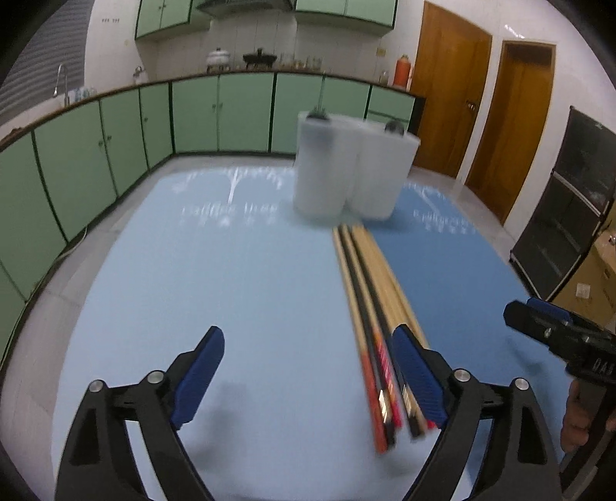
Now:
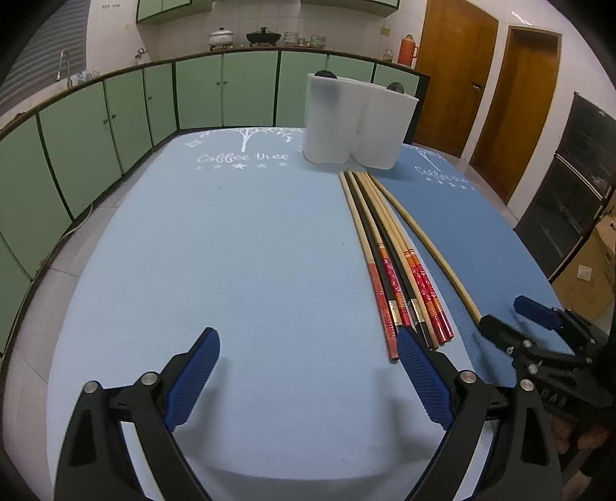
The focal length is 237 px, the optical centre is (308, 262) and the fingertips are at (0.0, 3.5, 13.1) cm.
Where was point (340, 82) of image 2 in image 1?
[334, 128]
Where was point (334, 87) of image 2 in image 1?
[327, 133]
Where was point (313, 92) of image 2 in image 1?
[305, 138]
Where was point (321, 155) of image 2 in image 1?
[313, 206]
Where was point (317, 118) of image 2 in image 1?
[308, 167]
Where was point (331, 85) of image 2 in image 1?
[324, 131]
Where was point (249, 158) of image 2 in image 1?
[236, 210]
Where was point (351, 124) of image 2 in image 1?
[345, 172]
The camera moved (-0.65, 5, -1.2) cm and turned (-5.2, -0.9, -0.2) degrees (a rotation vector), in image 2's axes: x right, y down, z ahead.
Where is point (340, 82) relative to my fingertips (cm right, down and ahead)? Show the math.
In image 1: (334, 128)
Lens distortion: too large to triangulate
Depth ≈ 21.7 cm
Right of the camera ≈ 3.9 cm
Down from the camera ≈ -21.1 cm
Offset = (right, down, depth) - fingertips = (3.9, -21.1, 21.7) - (0.0, 3.5, 13.1) = (3.9, -24.6, 8.6) cm
Between the fingers? no
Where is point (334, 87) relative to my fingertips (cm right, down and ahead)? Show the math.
In image 1: (327, 133)
Lens distortion: too large to triangulate
Depth ≈ 22.2 cm
Right of the camera ≈ 3.2 cm
Down from the camera ≈ -20.6 cm
Offset = (right, down, depth) - fingertips = (3.2, -20.6, 22.2) - (0.0, 3.5, 13.1) = (3.2, -24.1, 9.1) cm
Between the fingers? no
